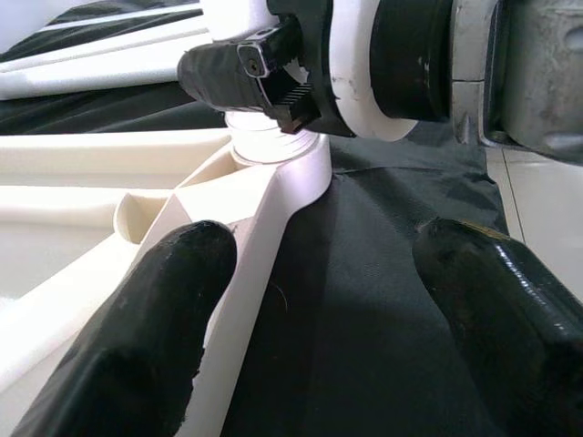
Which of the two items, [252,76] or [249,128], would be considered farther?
[249,128]

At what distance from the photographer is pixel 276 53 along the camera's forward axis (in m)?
0.112

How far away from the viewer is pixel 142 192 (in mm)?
182

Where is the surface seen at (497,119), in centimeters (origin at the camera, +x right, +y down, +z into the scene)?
(5.2, -2.5, 9.4)

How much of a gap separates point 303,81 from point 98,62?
0.293 metres

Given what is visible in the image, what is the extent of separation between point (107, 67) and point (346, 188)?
0.844ft

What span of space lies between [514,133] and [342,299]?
101 mm

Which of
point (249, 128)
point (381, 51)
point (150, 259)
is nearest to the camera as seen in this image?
point (150, 259)

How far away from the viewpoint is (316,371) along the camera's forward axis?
146 mm

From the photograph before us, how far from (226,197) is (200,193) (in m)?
0.012

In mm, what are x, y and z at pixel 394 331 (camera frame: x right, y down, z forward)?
(40, 46, 150)

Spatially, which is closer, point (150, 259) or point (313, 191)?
point (150, 259)

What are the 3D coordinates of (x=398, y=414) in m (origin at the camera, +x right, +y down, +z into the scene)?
(0.036, 0.069, 0.129)

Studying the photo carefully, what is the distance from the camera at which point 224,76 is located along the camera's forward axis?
0.133 meters

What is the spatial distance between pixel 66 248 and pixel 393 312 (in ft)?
0.564

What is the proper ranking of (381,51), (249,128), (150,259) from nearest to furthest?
1. (150,259)
2. (381,51)
3. (249,128)

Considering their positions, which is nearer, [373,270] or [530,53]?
[530,53]

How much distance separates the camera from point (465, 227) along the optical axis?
82 millimetres

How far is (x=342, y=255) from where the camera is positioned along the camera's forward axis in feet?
0.600

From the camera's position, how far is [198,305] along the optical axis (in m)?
0.075

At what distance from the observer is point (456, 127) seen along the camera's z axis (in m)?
0.103

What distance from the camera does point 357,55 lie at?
10.2 cm
